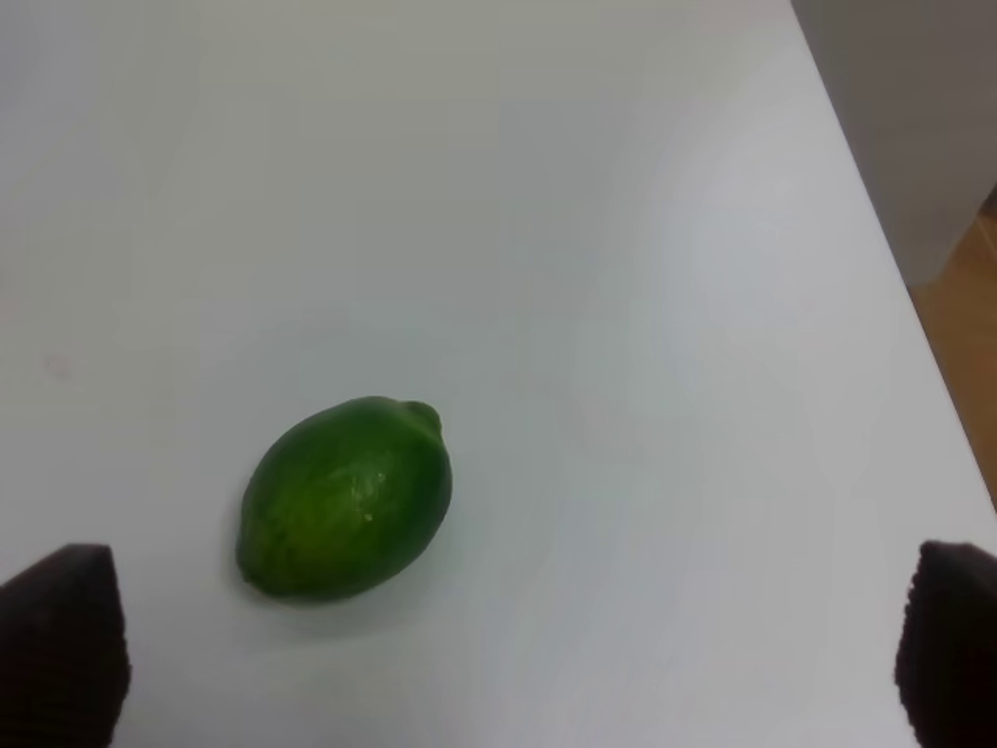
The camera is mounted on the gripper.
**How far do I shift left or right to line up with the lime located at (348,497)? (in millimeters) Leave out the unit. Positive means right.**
-51

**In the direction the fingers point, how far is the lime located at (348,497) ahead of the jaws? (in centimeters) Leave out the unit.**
19.4

